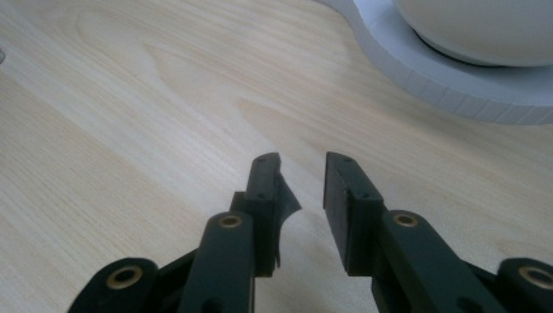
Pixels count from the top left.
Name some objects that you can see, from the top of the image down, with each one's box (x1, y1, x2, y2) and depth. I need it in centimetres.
white bowl: [393, 0, 553, 67], 11.3 cm
light grey round tray: [317, 0, 553, 125], 14.1 cm

